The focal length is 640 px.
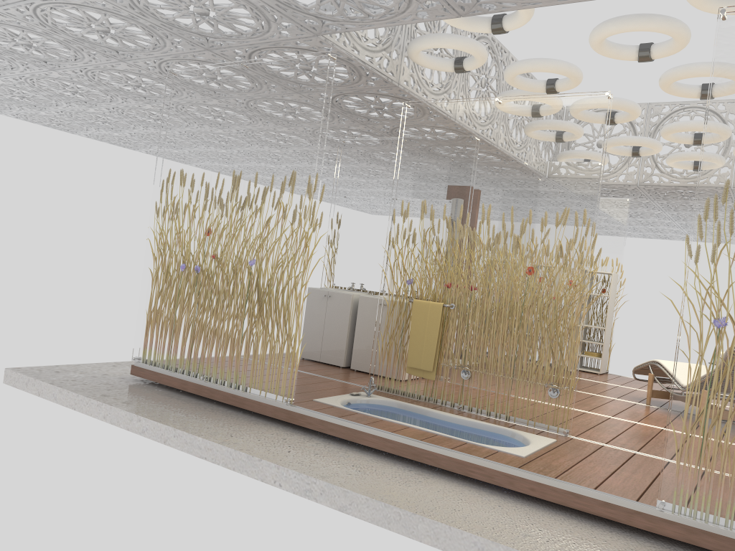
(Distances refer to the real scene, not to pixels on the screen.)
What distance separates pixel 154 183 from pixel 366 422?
2874 millimetres

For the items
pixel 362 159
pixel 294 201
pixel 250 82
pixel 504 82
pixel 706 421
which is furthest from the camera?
pixel 504 82

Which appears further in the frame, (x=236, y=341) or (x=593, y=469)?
(x=236, y=341)

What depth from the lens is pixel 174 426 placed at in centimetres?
433

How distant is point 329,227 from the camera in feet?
25.2

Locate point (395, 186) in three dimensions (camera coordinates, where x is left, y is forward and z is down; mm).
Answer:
(-249, 5727, -804)

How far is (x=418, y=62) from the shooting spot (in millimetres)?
5802

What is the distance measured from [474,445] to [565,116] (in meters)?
2.60

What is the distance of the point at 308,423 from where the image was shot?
4.55 metres

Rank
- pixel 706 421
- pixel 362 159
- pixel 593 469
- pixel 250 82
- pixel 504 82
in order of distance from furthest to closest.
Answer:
1. pixel 504 82
2. pixel 362 159
3. pixel 250 82
4. pixel 593 469
5. pixel 706 421

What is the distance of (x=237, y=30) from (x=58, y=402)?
3254mm

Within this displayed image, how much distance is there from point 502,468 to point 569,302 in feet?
5.23

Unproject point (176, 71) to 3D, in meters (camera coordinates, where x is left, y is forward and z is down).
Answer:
(1.67, 5.56, -1.78)

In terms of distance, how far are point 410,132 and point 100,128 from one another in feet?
21.3

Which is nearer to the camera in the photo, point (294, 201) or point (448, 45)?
point (294, 201)

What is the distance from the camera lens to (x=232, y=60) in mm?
5755

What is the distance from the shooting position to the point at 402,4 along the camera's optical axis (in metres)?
4.14

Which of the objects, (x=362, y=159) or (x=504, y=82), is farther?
(x=504, y=82)

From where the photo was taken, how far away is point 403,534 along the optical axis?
3299 millimetres

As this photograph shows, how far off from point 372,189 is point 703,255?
4.54 m

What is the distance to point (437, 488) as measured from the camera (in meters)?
3.72

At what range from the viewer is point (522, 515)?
3.44 metres

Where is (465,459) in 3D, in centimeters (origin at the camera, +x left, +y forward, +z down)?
(-60, 388, 112)
